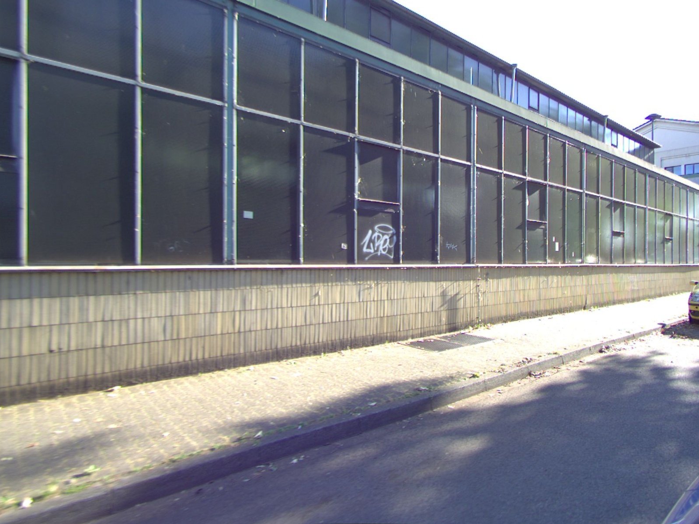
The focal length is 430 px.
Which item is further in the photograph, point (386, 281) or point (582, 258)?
point (582, 258)

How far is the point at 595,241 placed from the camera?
11966 millimetres

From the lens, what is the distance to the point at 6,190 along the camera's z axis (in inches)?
163

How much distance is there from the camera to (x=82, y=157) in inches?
177

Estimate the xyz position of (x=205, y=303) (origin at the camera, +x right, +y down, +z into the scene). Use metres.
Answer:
(-1.69, 0.47, 5.18)

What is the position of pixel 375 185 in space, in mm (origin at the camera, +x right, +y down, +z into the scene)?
(420, -1185, 6946)

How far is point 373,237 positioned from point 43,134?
429cm

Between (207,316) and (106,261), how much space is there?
3.97 feet

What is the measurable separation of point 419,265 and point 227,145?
3692 millimetres

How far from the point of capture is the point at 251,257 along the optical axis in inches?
222

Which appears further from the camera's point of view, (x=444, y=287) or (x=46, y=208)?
(x=444, y=287)

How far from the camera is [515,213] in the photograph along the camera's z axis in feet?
31.0

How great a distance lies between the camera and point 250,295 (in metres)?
5.52

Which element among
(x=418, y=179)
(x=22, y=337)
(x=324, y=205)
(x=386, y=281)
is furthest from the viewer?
(x=418, y=179)

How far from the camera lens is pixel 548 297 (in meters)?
10.2

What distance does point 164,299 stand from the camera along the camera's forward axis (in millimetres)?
4918

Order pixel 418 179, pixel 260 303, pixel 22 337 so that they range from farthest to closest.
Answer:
1. pixel 418 179
2. pixel 260 303
3. pixel 22 337

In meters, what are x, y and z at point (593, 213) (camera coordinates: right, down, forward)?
(6.83, -1.31, 11.89)

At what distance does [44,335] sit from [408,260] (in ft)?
16.6

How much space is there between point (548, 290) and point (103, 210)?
9.24 metres

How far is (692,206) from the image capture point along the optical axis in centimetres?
1771

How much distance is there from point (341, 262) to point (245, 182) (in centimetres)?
182
